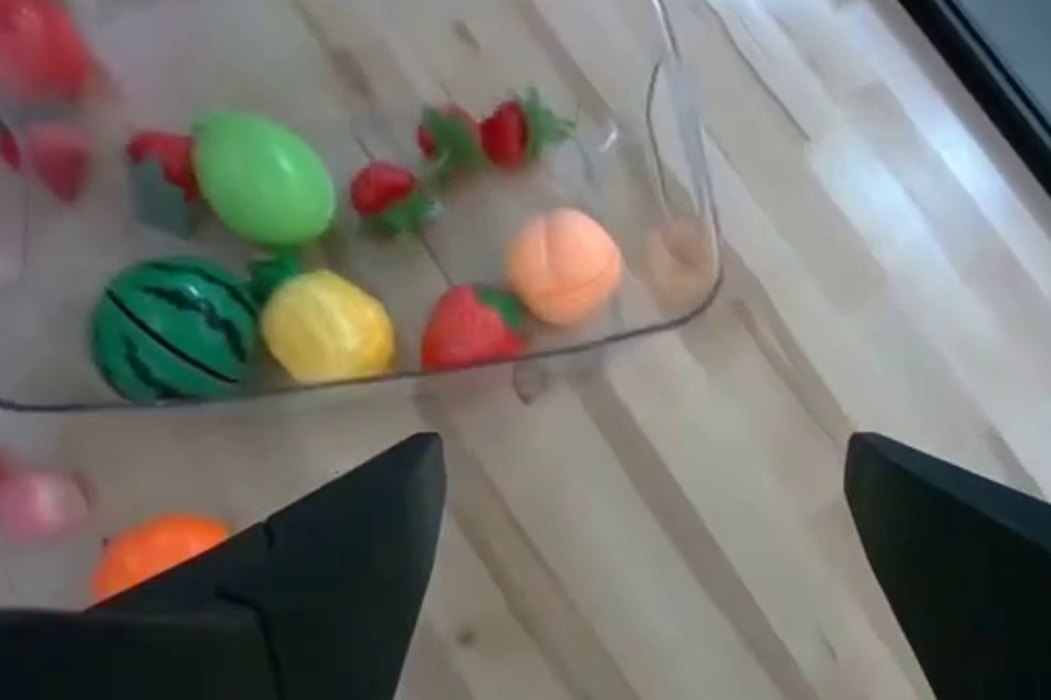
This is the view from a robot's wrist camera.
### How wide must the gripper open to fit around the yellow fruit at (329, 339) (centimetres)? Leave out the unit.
5.3

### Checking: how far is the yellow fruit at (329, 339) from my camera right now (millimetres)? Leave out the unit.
273

